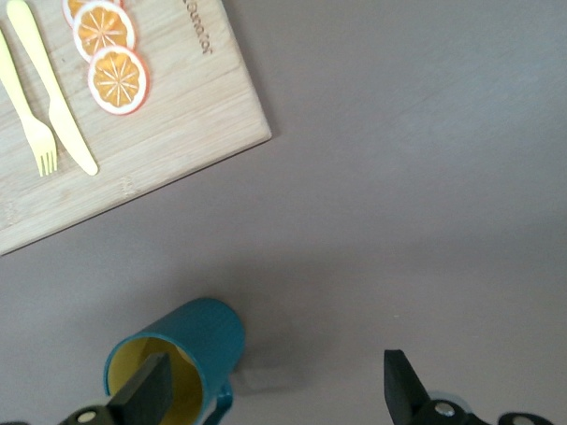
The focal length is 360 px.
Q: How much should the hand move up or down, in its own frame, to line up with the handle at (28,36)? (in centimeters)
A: up 21.1cm
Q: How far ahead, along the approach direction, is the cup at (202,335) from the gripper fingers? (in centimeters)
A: approximately 10.9cm
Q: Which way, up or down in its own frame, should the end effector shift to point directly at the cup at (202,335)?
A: down
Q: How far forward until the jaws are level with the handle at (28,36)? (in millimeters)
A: approximately 189mm
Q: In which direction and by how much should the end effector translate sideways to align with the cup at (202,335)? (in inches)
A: left 2.5in
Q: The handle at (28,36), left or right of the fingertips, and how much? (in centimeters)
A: left 23.4cm
